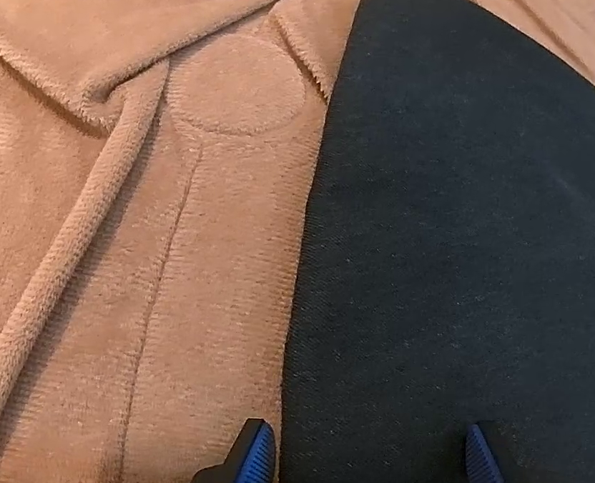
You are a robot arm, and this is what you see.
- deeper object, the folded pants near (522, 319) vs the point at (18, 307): folded pants near (522, 319)
